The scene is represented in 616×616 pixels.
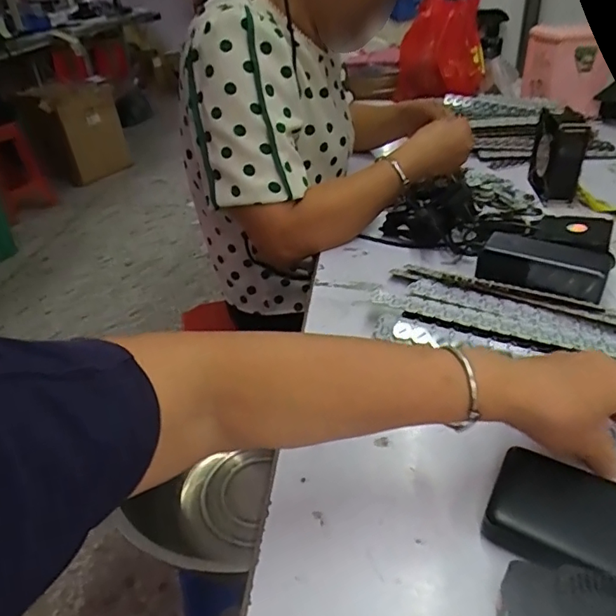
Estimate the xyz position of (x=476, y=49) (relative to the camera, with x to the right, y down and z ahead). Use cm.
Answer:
(43.9, -67.2, 132.6)

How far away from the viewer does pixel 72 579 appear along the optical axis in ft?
3.41

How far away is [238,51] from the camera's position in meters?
0.66

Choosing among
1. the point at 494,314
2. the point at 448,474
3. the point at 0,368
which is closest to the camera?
the point at 0,368

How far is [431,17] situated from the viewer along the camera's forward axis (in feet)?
4.02

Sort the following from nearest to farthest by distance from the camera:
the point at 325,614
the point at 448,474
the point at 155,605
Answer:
the point at 325,614 → the point at 448,474 → the point at 155,605

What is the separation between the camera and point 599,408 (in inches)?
13.38

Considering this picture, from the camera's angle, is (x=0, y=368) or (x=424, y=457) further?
(x=424, y=457)

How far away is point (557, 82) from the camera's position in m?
1.09

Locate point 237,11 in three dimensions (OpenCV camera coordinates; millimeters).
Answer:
(-96, -401, 689)

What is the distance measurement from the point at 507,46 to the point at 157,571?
1.53 meters

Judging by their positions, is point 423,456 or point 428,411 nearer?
point 428,411

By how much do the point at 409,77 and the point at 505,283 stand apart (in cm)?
97.2

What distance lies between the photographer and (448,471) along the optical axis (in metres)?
0.39

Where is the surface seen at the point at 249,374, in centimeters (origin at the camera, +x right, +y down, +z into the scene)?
(-3.3, 3.7, 28.6)

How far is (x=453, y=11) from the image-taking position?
122.2cm

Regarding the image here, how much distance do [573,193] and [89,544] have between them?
1.13 m

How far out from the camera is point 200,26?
70.6 cm

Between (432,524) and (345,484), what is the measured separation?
0.07m

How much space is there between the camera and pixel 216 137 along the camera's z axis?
674 mm

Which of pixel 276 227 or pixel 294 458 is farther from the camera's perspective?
pixel 276 227

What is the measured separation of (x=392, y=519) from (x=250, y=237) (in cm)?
54.2

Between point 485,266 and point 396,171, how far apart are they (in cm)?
20.6
